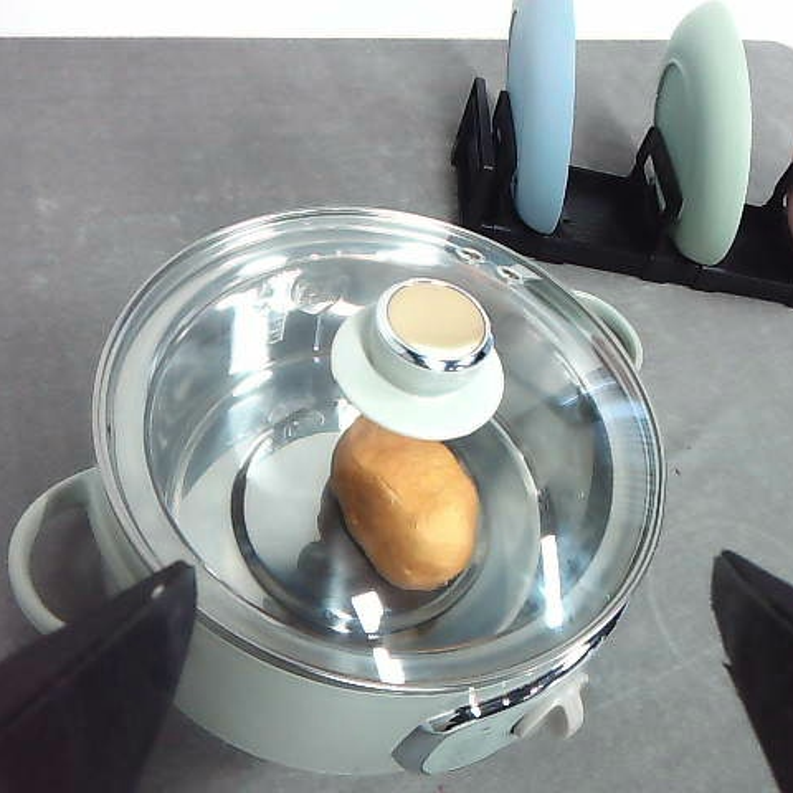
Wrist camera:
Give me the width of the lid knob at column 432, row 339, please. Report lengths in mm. 61 mm
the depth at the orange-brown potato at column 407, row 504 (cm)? 35 cm
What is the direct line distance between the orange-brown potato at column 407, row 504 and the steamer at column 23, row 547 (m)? 0.15 m
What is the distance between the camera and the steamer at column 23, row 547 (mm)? 266 mm
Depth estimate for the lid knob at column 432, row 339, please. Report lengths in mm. 278 mm
